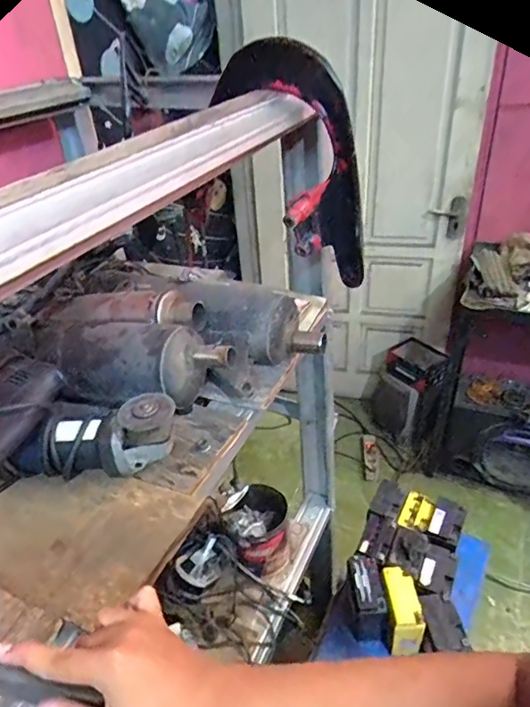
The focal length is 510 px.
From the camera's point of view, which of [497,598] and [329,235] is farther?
[497,598]

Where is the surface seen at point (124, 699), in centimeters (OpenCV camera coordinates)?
(-9.7, 23.9, 35.1)

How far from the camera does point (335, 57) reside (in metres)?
1.79

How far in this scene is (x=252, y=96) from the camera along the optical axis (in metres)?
0.62

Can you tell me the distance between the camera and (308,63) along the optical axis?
0.61m

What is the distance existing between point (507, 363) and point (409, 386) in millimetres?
353

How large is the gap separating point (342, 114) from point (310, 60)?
7.6cm

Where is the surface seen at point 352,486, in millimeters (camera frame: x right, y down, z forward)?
(312, 470, 1803)

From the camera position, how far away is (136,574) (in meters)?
0.52

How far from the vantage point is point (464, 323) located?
1.60m

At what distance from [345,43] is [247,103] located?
1.33 meters

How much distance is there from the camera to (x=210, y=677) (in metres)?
0.37

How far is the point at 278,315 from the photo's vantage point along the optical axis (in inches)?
29.42

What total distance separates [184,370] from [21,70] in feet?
2.69

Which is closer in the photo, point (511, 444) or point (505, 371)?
point (511, 444)

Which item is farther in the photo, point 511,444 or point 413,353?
point 413,353

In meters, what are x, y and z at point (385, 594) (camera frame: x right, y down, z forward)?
(0.236, 0.469, 0.992)

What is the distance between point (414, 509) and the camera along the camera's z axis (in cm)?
116.3

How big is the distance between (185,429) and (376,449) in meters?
1.41

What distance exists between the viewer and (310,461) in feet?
4.08

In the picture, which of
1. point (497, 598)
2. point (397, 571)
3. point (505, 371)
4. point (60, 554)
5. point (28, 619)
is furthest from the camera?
point (505, 371)

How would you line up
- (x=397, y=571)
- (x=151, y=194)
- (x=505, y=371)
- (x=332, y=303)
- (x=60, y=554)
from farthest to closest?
(x=332, y=303)
(x=505, y=371)
(x=397, y=571)
(x=60, y=554)
(x=151, y=194)

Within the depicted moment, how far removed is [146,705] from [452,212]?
5.683ft
